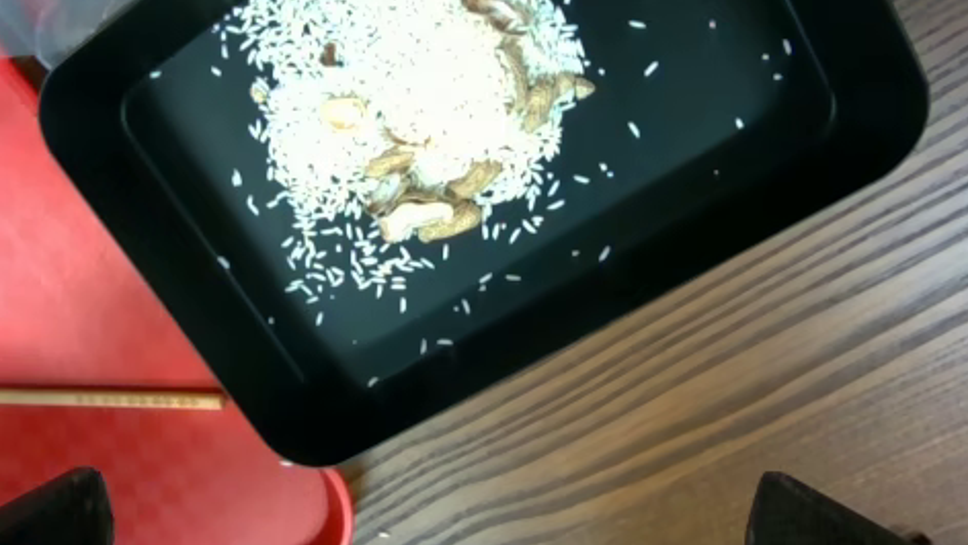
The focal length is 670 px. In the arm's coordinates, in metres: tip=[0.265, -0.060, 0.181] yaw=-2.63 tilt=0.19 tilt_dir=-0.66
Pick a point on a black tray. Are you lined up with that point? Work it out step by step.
Black tray: at (714, 185)
Spot straight below the gripper: (464, 230)
Error right in the picture ≈ 0.099 m
Error up in the picture ≈ 0.020 m
Picture right, in the arm's axes = (cos(yaw), sin(yaw)) = (cos(-2.63), sin(-2.63)) = (-0.872, -0.490)
Picture up, in the arm's axes = (-sin(yaw), cos(yaw)) = (0.490, -0.872)
Move = error right × picture right + error up × picture up = 0.099 × (-0.872, -0.490) + 0.020 × (0.490, -0.872) = (-0.077, -0.066) m
New position = tip + move = (0.265, -0.060) + (-0.077, -0.066) = (0.188, -0.126) m
Distance to move = √((-0.077)² + (-0.066)²) = 0.101 m
Lined up (within 0.02 m)? 0.101 ≥ 0.02, so no
